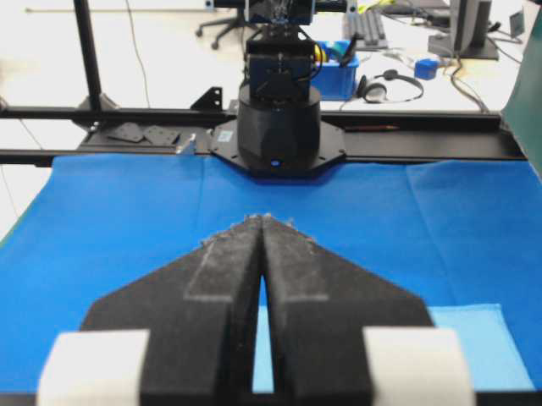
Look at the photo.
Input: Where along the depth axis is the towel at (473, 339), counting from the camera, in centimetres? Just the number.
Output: 47.5
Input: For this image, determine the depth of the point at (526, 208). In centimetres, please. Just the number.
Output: 62.2
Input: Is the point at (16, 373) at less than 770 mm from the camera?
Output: yes
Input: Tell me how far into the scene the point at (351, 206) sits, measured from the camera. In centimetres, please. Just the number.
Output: 62.5
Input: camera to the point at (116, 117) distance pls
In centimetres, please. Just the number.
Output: 81.5
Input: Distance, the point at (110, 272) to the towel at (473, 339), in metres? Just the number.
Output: 0.343
